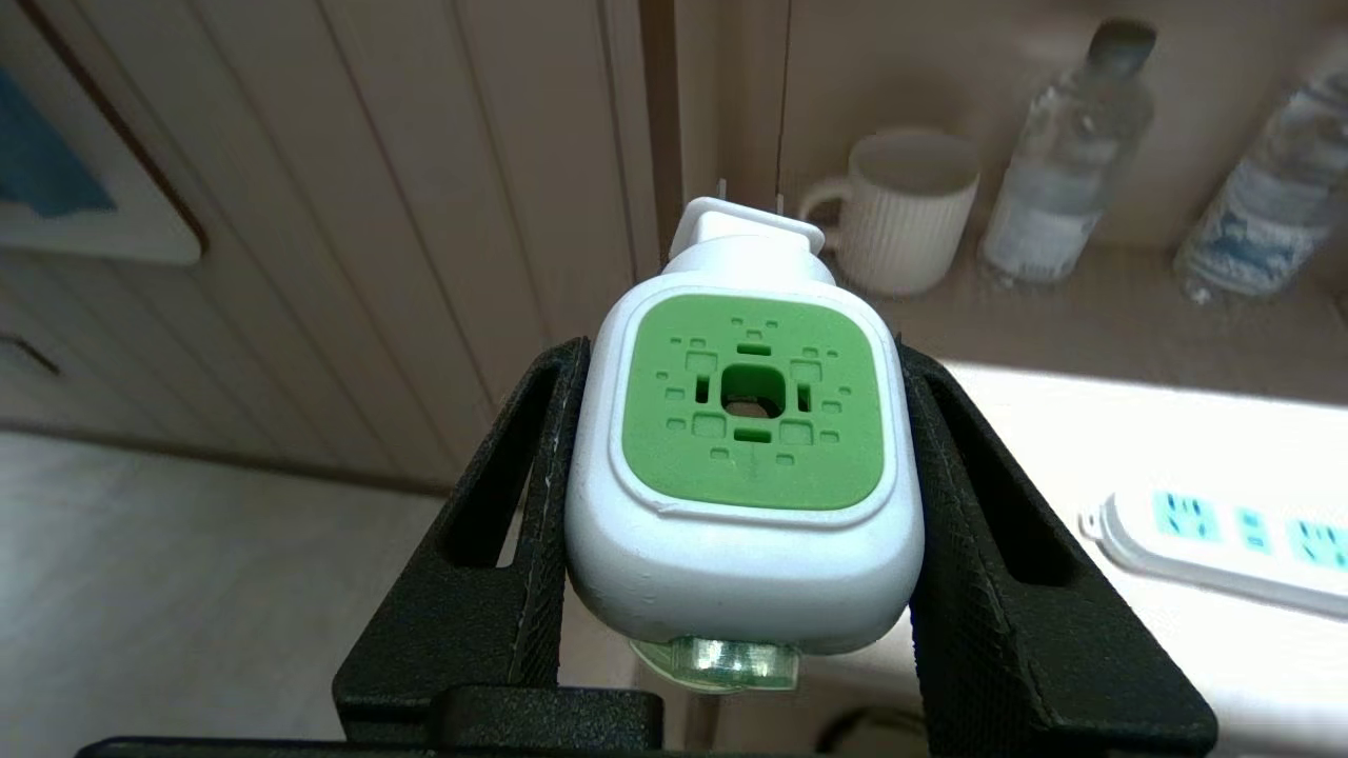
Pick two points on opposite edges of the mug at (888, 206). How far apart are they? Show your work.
Physical span ≈ 10.9 cm
Opposite edges: (819, 182), (962, 232)
Span in pixels = √((962 - 819)² + (232 - 182)²) = 151 px
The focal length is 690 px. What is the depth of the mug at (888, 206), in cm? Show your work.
Depth = focal length · physical span / span in pixels = 690 · 10.9 / 151 = 49.8 cm
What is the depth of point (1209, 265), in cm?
49.3
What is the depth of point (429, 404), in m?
1.107
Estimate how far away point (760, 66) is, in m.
0.501
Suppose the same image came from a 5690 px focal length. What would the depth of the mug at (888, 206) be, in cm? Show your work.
Depth = focal length · physical span / span in pixels = 5690 · 10.9 / 151 = 410.7 cm
